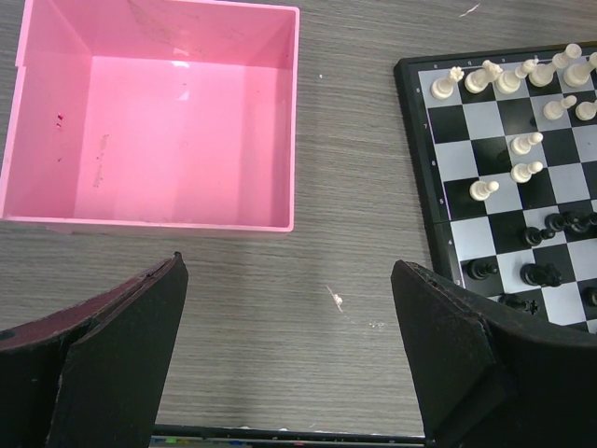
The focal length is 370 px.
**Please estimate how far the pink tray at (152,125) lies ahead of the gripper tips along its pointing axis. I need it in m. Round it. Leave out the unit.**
0.17

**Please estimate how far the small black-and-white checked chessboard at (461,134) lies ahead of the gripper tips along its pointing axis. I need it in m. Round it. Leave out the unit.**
0.17

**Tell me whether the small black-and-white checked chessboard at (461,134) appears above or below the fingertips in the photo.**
above

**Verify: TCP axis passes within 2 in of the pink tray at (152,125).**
no

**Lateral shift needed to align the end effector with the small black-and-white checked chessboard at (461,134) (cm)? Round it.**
right: 14

